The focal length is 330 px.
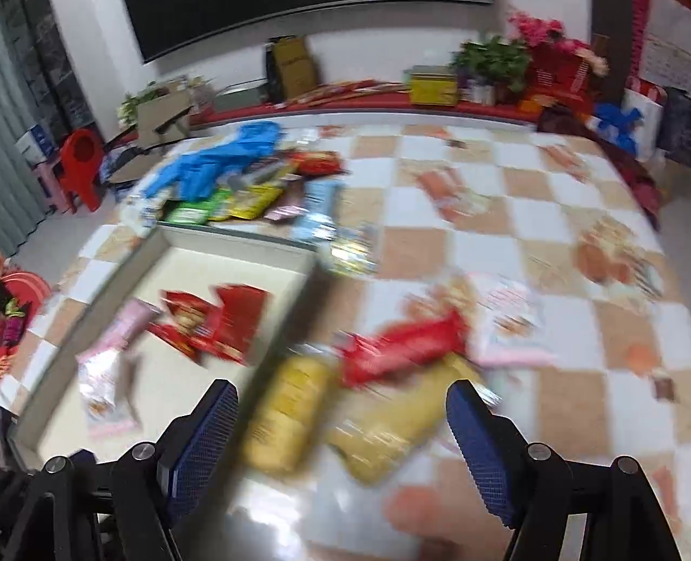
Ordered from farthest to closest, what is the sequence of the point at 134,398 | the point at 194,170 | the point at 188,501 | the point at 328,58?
the point at 328,58, the point at 194,170, the point at 134,398, the point at 188,501

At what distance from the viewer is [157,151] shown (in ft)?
4.62

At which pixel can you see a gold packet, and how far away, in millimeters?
(403,423), 173 millimeters

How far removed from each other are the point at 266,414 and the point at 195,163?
0.34 m

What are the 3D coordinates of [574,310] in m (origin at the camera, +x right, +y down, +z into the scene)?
(0.179, 0.021, 0.216)

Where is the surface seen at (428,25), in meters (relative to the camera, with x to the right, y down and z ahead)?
(0.354, -1.094, 1.092)

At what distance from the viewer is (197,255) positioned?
1.050 ft

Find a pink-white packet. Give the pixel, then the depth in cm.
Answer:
[511, 321], 20.3 cm

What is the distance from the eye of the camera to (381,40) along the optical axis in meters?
1.21

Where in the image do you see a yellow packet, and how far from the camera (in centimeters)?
[289,417], 18.1 centimeters

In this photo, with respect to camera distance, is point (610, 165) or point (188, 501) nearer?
point (188, 501)

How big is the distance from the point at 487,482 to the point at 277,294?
22.1 centimetres

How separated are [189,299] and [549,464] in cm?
25.4

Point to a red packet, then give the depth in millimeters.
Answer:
[403, 341], 205 millimeters

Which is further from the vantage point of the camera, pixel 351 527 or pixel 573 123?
pixel 573 123

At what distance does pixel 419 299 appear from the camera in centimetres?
24.7

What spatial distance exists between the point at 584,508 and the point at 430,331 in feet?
0.51

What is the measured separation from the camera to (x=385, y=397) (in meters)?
0.20

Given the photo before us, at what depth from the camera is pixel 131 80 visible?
1.61 m

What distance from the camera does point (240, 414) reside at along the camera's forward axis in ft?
0.60

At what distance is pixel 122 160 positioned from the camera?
1.48 m
